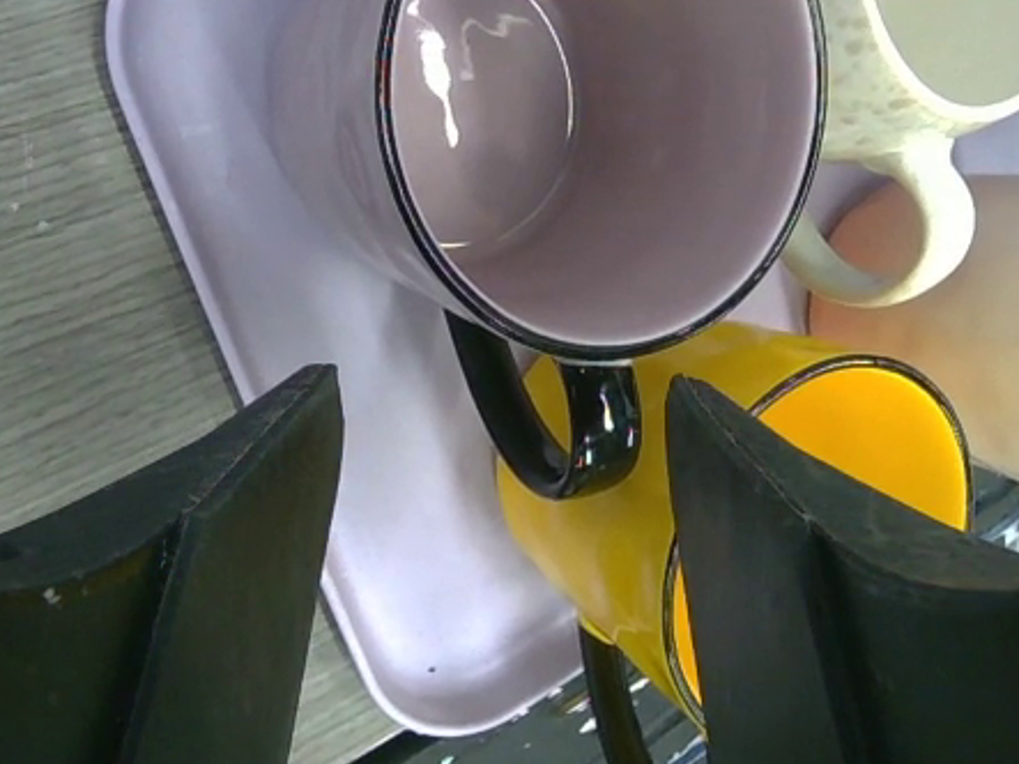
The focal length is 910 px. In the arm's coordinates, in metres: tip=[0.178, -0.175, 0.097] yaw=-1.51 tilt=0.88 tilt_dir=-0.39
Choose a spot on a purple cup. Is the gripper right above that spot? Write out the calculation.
Purple cup: pixel (583, 74)
Going straight down, the gripper lands at: (347, 319)
Error right in the image ≈ 0.056 m
Error up in the image ≈ 0.061 m
Image right, in the arm's axes = (cos(yaw), sin(yaw)) = (cos(-1.51), sin(-1.51)) = (0.061, -0.998)
Image up, in the arm's axes = (-sin(yaw), cos(yaw)) = (0.998, 0.061)
Move = error right * image right + error up * image up = 0.056 * (0.061, -0.998) + 0.061 * (0.998, 0.061) = (0.064, -0.052) m
Goal = tip + move = (0.178, -0.175) + (0.064, -0.052) = (0.242, -0.227) m
Distance to move = sqrt(0.064^2 + (-0.052)^2) = 0.082 m
Lined up (within 0.02 m)? 0.082 >= 0.02, so no
